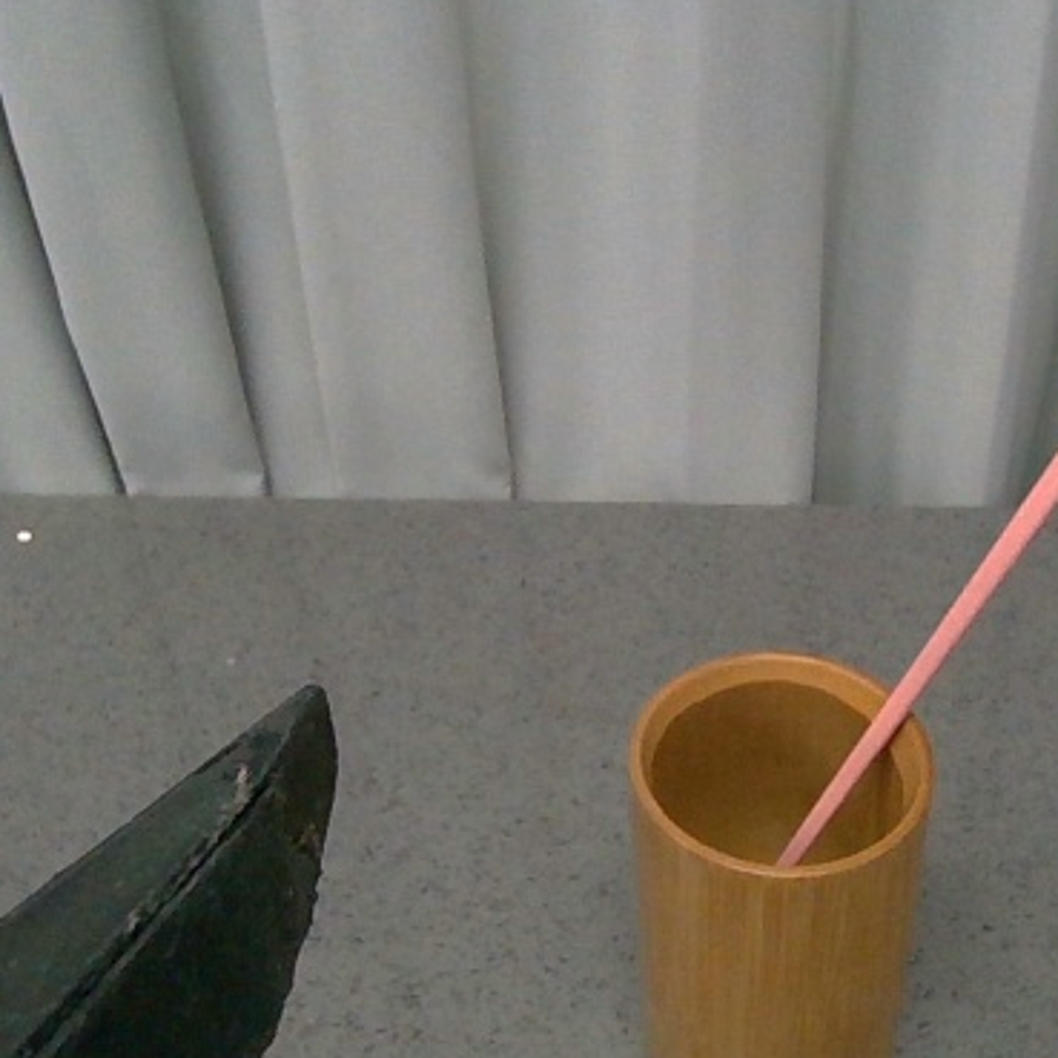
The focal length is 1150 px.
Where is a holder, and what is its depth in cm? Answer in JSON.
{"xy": [778, 910], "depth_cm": 28.5}
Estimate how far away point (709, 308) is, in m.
0.586
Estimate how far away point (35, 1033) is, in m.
0.062
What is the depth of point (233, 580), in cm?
58.5
